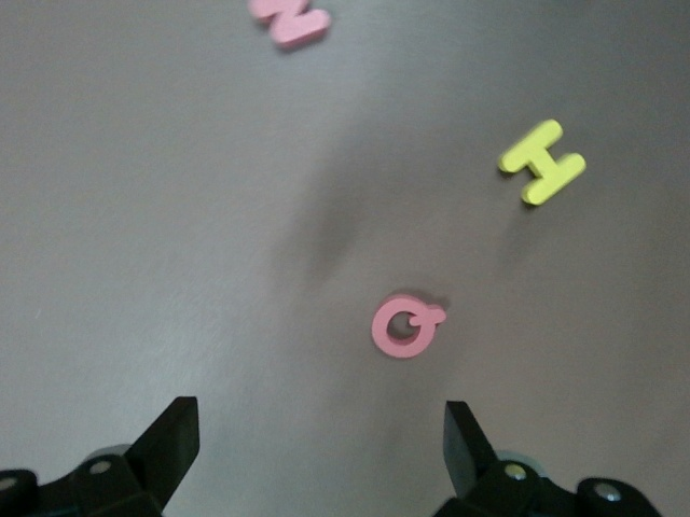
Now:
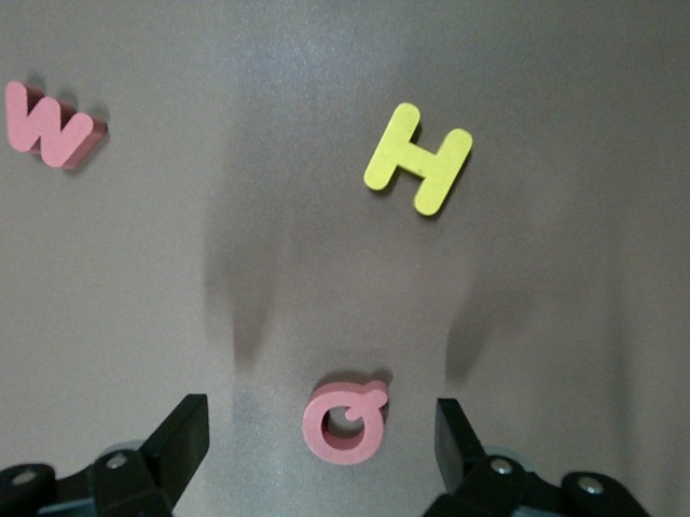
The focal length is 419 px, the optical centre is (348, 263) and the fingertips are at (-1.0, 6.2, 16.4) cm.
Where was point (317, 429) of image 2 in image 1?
[385, 323]
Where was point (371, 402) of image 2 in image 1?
[432, 317]
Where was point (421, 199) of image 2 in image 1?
[531, 191]
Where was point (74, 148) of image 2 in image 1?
[301, 34]
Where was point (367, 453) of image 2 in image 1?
[413, 353]
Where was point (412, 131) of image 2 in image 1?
[549, 141]
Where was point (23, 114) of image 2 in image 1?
out of view
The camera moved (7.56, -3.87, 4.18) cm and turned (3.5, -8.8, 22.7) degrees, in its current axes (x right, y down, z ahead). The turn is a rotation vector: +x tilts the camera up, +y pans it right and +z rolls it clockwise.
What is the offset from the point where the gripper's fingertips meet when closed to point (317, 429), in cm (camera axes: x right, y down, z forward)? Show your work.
In image 1: (385, 323)
Lens distortion: small
Corrected for the turn = (385, 323) rotated by (-3.5, 8.8, -22.7) degrees = (477, 318)
Disparity in x = 477 - 317 = 160 px
Pixels from centre = 477 - 348 = 129 px
Depth = (focal length × move right - pixels from centre × move ahead) / disparity = (419 × 7.56 - 129 × 4.18) / 160 = (3167.64 - 539.22) / 160 = 2628.42 / 160 = 16.4 cm
Right of the camera = (x - centre x) × depth / focal length = (317 - 348) × 16.4 / 419 = -1.2 cm
Down from the camera = (y - centre y) × depth / focal length = (429 - 263) × 16.4 / 419 = 6.5 cm
Offset = (right, down, depth) - fingertips = (-1.2, 6.5, 16.4) - (-1.0, 6.2, 16.4) = (-0.2, 0.3, 0.0) cm
Would closing now pinch that exact spot? yes
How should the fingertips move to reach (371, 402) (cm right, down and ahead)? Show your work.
In image 1: (432, 317)
Lens distortion: small
Corrected for the turn = (432, 317) rotated by (-3.5, 8.8, -22.7) degrees = (522, 294)
Disparity in x = 522 - 371 = 151 px
Pixels from centre = 522 - 348 = 174 px
Depth = (focal length × move right - pixels from centre × move ahead) / disparity = (419 × 7.56 - 174 × 4.18) / 151 = (3167.64 - 727.32) / 151 = 2440.32 / 151 = 16.2 cm
Right of the camera = (x - centre x) × depth / focal length = (371 - 348) × 16.2 / 419 = 0.9 cm
Down from the camera = (y - centre y) × depth / focal length = (402 - 263) × 16.2 / 419 = 5.4 cm
Offset = (right, down, depth) - fingertips = (0.9, 5.4, 16.2) - (-1.0, 6.2, 16.4) = (1.9, -0.8, -0.2) cm
Would closing now pinch that exact spot? yes
